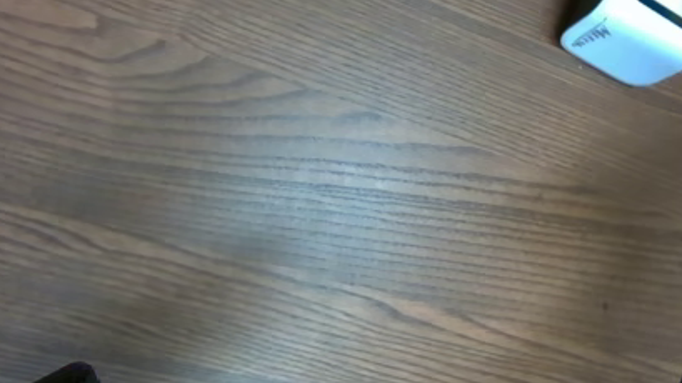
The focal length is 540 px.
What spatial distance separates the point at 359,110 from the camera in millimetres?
378

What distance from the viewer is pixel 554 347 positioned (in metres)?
0.404

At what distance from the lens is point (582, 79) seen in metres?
0.418

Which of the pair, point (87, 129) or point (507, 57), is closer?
point (87, 129)

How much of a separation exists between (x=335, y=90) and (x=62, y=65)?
16.8 centimetres

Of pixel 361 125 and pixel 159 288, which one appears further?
pixel 361 125

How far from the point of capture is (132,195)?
344mm

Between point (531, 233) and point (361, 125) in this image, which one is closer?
point (361, 125)

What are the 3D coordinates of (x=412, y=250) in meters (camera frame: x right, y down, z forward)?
(0.052, 0.042, 0.382)

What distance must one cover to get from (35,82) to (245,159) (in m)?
0.129

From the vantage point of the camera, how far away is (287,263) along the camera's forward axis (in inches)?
14.28

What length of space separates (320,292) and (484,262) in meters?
0.123

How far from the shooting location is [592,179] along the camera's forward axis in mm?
417

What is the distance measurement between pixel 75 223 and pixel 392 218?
0.656ft

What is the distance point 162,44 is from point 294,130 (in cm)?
9.8

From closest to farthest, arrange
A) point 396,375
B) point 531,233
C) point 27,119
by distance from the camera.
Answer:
point 27,119 < point 396,375 < point 531,233

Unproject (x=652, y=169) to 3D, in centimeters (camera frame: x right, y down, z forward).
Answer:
(25.9, -1.9, 43.0)

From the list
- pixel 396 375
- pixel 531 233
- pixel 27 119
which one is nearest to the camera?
pixel 27 119

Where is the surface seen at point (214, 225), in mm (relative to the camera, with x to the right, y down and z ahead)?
(-80, 22, 353)

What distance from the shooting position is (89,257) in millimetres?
337

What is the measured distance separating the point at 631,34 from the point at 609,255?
0.171 metres

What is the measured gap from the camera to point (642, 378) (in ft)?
1.381

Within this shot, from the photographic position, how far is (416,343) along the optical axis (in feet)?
1.246
